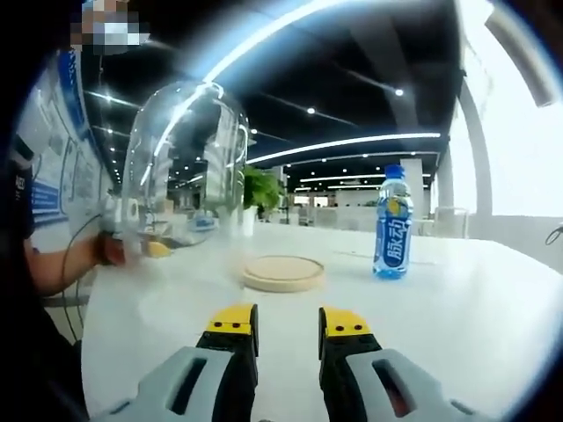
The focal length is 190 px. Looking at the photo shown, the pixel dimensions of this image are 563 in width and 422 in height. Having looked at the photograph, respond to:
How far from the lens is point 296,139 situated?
13.622 ft

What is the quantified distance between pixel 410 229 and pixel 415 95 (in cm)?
331.0

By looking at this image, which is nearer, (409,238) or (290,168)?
(409,238)

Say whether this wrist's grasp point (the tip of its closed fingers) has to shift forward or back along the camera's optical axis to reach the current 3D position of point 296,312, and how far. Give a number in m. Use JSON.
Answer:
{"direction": "forward", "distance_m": 0.076}

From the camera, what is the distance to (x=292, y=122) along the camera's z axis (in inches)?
137.39

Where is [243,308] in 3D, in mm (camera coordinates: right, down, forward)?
(-26, 52, 95)

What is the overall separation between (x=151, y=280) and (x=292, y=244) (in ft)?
1.536

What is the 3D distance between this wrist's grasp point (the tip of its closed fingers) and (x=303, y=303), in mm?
116

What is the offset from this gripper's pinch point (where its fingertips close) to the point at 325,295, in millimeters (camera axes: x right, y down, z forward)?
(41, 59, 122)

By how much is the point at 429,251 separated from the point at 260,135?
4190mm

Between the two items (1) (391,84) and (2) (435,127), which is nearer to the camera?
(1) (391,84)

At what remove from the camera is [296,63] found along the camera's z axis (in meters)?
1.955

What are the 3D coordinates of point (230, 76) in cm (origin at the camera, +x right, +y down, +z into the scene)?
(-89.9, -214.6, 216.1)

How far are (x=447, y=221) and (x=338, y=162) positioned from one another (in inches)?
146.27

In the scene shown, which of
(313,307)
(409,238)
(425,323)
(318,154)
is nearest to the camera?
(425,323)

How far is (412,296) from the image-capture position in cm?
21.3

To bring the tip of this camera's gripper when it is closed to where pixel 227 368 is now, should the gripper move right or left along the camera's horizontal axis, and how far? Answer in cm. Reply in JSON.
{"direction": "left", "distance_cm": 3.4}

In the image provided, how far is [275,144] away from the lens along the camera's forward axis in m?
4.396

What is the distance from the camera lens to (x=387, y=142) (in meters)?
3.759

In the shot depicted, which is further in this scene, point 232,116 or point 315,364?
point 232,116

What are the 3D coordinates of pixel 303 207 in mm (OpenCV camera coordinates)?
(410, -263, 5026)

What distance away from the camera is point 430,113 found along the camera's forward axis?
7.677 feet

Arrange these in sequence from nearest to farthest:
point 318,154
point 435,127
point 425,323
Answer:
point 425,323, point 435,127, point 318,154

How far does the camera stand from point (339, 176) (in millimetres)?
4848

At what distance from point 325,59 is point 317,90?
2.304 feet

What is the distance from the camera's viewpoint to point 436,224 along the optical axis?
63.60 inches

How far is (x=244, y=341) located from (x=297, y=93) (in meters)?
3.322
